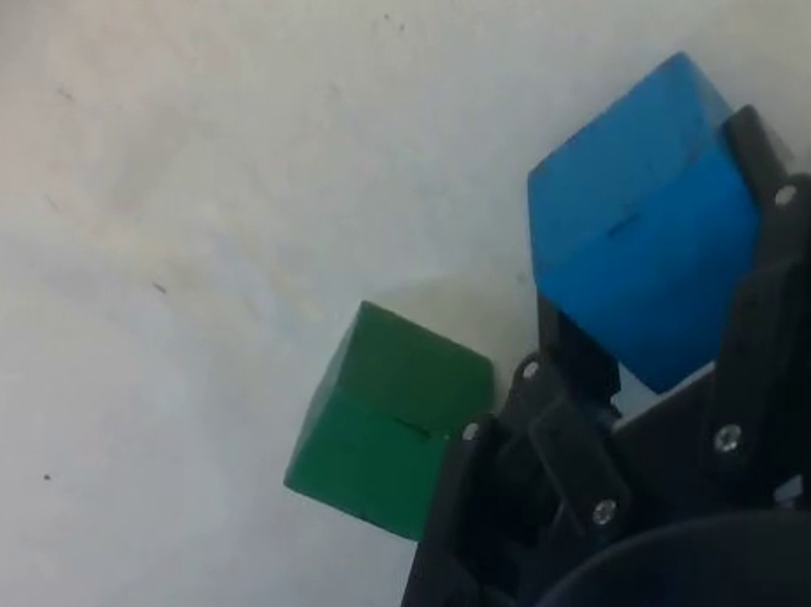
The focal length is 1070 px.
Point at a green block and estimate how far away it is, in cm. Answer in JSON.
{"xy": [386, 421], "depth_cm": 32.9}
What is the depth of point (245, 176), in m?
0.339
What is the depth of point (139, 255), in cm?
35.9
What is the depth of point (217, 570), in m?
0.451
